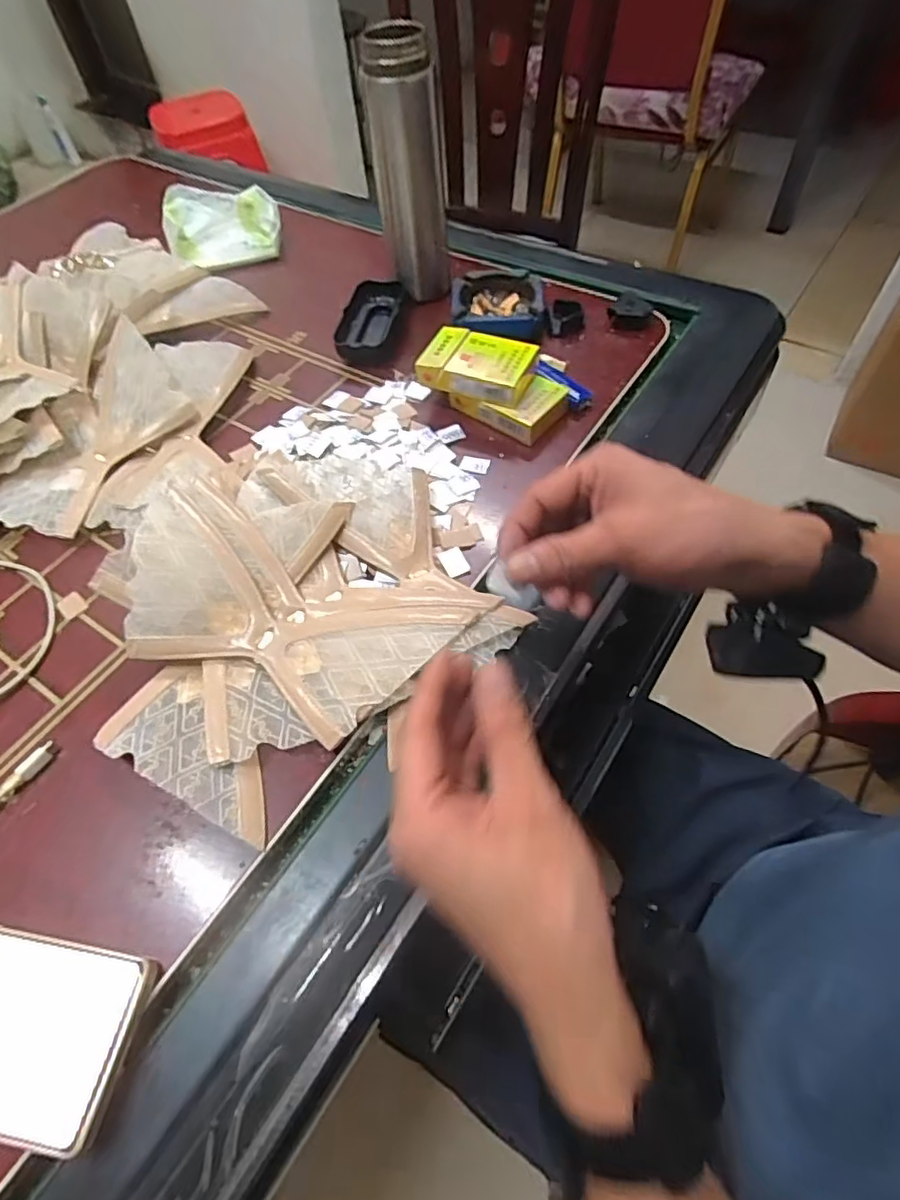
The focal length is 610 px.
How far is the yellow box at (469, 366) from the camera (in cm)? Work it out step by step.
Edges: (418, 357), (529, 382)
Real size ≈ 9.7 cm
Size in pixels = √((529 − 418)² + (382 − 357)²) = 114 px
Distance = focal length × real size ÷ size in pixels = 610 × 9.7 ÷ 114 = 51.9 cm
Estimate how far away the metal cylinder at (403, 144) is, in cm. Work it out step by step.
Edges: (390, 19), (415, 302)
Real size ≈ 26.3 cm
Size in pixels = √((415 − 390)² + (302 − 19)²) = 284 px
Distance = focal length × real size ÷ size in pixels = 610 × 26.3 ÷ 284 = 56.5 cm
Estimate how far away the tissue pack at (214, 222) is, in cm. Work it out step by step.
Edges: (162, 228), (281, 228)
Real size ≈ 13.6 cm
Size in pixels = 281 − 162 = 119 px
Distance = focal length × real size ÷ size in pixels = 610 × 13.6 ÷ 119 = 69.7 cm
